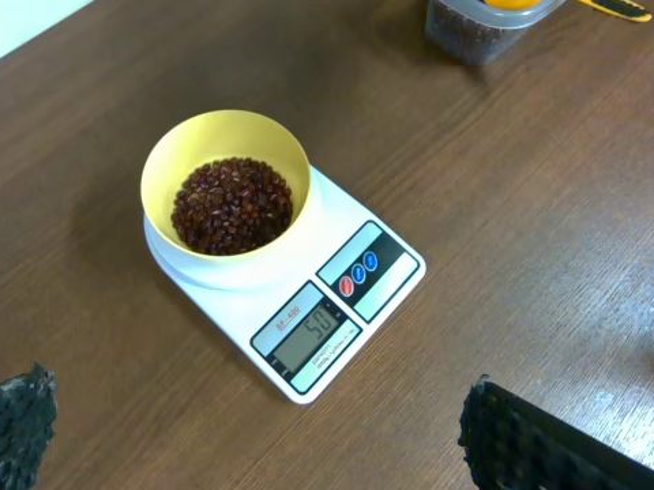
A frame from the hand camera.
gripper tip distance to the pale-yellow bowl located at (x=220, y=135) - 280 mm
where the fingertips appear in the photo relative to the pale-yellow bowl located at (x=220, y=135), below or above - below
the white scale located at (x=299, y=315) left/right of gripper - right
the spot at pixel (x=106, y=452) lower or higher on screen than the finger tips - lower
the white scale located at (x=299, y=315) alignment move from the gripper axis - right 26 mm and down 121 mm
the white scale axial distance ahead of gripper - 206 mm
